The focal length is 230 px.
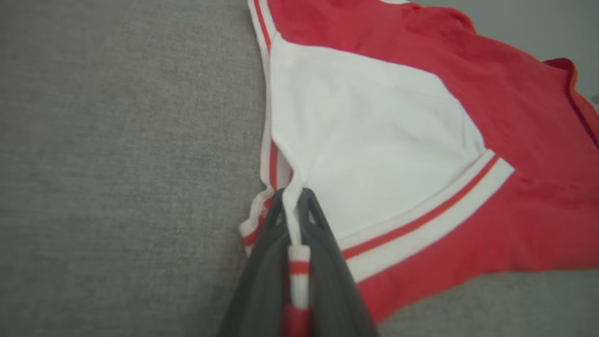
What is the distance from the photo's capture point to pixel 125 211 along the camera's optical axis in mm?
80

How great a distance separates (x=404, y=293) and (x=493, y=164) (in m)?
0.108

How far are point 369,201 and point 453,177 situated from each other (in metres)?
0.060

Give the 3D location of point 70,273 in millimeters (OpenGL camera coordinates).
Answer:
(-72, -30, -69)

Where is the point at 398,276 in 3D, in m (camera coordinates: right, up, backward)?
(0.043, -0.042, -0.098)

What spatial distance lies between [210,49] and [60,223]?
0.346ft

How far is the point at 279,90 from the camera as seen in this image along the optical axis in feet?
0.402

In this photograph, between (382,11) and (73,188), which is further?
(382,11)

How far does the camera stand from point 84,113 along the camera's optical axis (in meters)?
0.089

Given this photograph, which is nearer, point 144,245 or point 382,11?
point 144,245

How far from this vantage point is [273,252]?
71 millimetres

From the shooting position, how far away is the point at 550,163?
16.9cm

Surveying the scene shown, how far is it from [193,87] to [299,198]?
75 mm

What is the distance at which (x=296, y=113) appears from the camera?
0.388 feet

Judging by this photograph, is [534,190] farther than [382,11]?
No

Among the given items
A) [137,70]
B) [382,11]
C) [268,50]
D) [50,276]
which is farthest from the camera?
[382,11]

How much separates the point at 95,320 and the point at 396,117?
0.518 ft

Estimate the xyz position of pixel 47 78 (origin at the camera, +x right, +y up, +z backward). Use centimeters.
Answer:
(-10.6, 4.2, -9.1)

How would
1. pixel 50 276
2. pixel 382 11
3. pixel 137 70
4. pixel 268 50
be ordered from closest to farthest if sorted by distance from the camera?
pixel 50 276 < pixel 137 70 < pixel 268 50 < pixel 382 11

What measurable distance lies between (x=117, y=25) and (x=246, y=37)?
6.8 cm

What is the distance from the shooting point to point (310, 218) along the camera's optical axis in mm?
85

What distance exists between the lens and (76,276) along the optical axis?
69 mm

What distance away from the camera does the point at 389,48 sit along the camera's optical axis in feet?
0.591
